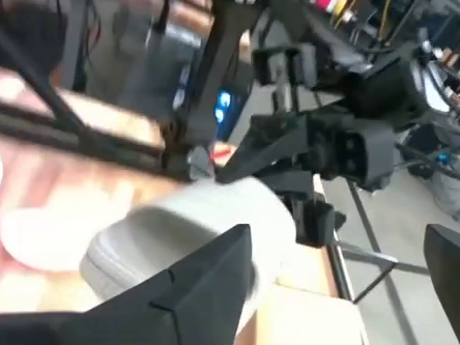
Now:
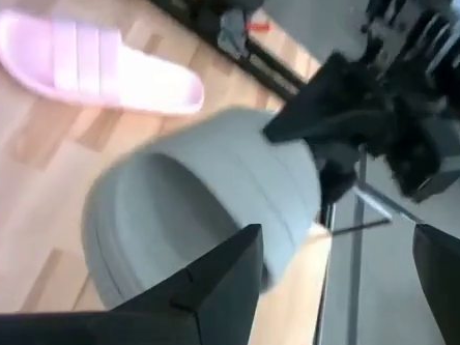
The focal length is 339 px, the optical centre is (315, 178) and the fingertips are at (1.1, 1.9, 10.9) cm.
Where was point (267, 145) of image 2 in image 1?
[224, 186]
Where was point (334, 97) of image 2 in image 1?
[262, 141]
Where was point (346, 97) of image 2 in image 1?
[272, 139]
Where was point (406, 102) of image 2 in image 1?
[319, 118]
